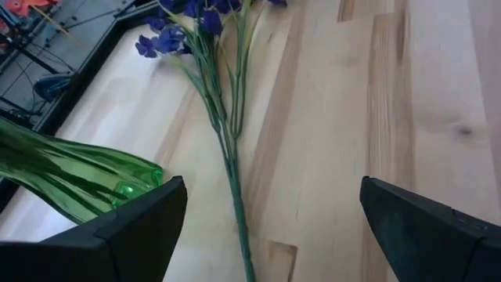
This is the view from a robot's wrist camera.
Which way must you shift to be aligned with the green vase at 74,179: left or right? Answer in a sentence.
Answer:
With the gripper as reference, the green vase at 74,179 sits to the left.
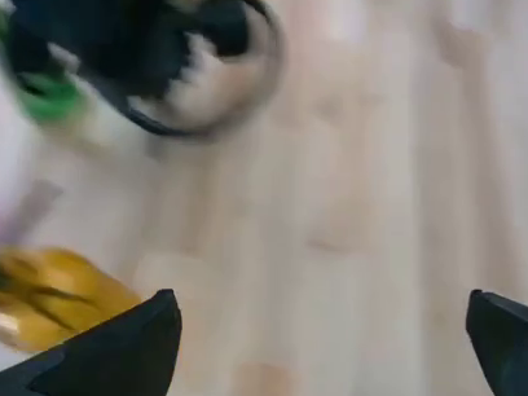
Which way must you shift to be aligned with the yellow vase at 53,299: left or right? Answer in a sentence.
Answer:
With the gripper as reference, the yellow vase at 53,299 sits to the left.
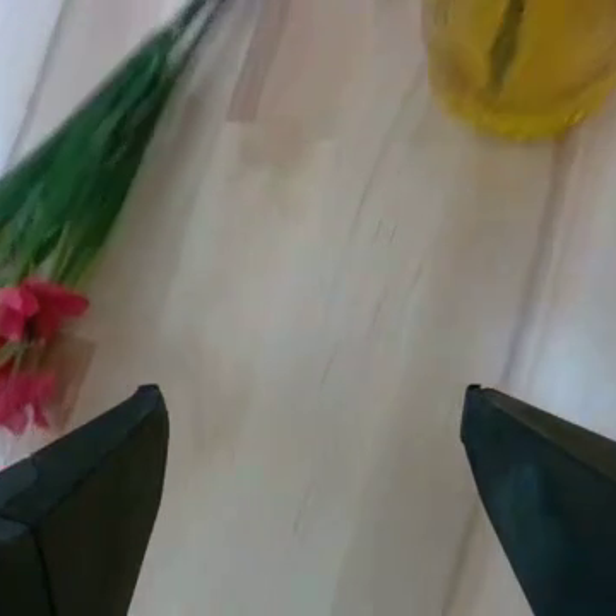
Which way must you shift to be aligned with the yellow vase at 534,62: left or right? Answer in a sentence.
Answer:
With the gripper as reference, the yellow vase at 534,62 sits to the right.
